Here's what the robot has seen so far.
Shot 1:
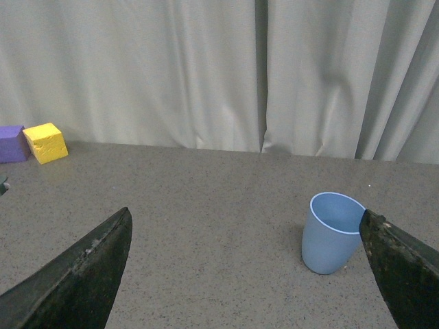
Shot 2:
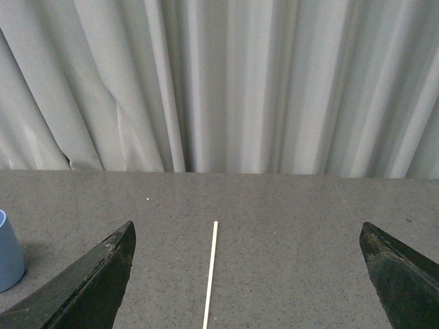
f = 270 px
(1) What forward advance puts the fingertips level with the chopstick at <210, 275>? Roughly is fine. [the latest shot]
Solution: 0.20 meters in the pointing direction.
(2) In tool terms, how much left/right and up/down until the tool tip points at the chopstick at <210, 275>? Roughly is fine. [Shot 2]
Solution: 0.02 meters left and 0.28 meters down in the end effector's frame.
